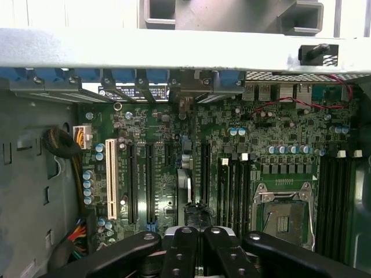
Q1. I'm checking: the motherboard at pixel (173, 156) further than 440 mm from the camera?
A1. Nope.

Q2. Does the blue clips at pixel (130, 76) appear deeper in the image than point (125, 163)?
A2. Nope.

Q3. So how far away from us is point (57, 117) in this picture, in mm?
A3. Roughly 209 mm.

Q4. Are the camera and point (42, 253) separated by more than 100 mm?
A4. Yep.

Q5. Out of point (59, 218) and point (230, 177), which is closer in?
A5. Point (59, 218).

Q6. Need the closer of point (96, 233) and point (180, 105) to the camera.
A6. Point (180, 105).

